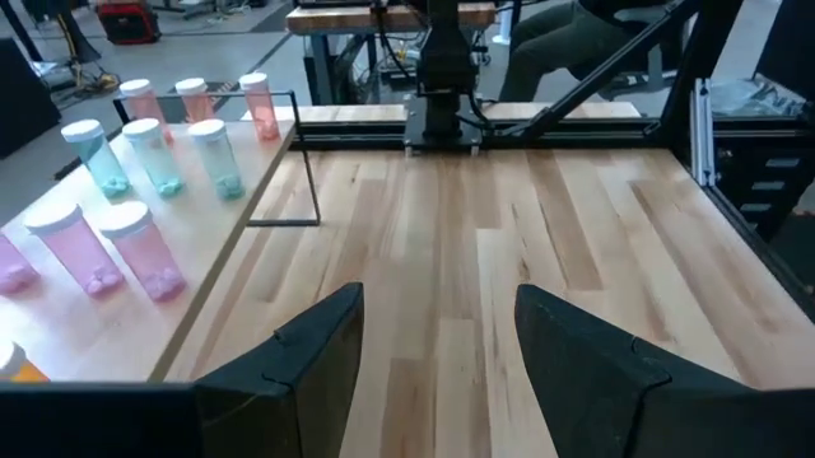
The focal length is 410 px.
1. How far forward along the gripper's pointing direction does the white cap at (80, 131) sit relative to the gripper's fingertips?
roughly 23.9 cm
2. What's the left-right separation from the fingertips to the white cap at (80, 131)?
27.7 cm left
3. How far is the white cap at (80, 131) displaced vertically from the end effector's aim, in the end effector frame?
1.9 cm up
